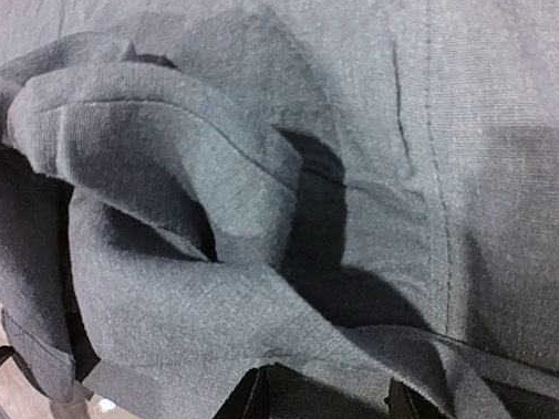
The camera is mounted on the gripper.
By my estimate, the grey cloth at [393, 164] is 8.9 centimetres from the camera.
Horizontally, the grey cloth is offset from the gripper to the right.
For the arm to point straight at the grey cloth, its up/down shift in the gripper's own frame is 5.5 centimetres up.
